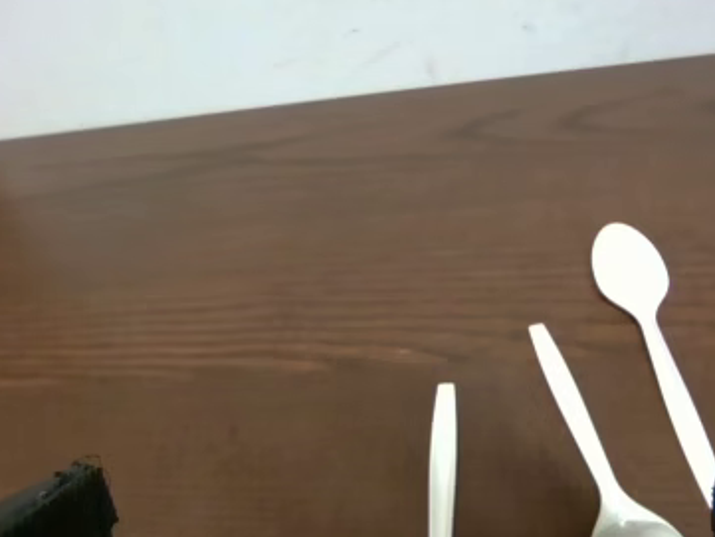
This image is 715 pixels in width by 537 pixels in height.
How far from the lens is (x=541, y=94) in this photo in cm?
53.7

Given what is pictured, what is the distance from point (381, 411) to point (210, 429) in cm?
8.5

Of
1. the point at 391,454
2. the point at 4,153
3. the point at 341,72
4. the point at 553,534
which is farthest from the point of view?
the point at 4,153

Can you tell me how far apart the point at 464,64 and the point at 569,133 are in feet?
0.436

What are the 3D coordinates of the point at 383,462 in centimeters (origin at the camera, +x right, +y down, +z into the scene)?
(1.2, 8.6, 28.5)

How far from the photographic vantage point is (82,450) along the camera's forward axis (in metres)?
0.328

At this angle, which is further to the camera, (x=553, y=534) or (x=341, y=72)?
(x=341, y=72)

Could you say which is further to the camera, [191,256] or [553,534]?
[191,256]

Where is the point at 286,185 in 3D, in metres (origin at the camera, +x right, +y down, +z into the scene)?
(-0.054, -0.064, 0.501)

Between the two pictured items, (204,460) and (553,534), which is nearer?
(553,534)

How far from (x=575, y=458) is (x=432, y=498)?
0.205 feet

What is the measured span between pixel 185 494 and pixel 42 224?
317 millimetres

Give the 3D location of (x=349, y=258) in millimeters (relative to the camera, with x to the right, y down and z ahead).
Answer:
(-4, -6, 410)

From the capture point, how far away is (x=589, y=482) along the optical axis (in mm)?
256

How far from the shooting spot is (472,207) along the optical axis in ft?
1.400

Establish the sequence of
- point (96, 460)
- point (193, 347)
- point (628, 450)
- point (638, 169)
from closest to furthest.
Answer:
1. point (628, 450)
2. point (96, 460)
3. point (193, 347)
4. point (638, 169)

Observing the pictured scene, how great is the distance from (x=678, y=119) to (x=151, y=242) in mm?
397

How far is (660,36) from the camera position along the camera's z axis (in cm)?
52.5

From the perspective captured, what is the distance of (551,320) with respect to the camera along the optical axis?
0.331 meters

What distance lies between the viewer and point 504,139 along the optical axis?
0.489 m

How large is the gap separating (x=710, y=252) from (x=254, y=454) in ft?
0.873

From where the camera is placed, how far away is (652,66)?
21.29 inches

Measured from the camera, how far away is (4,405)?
366mm
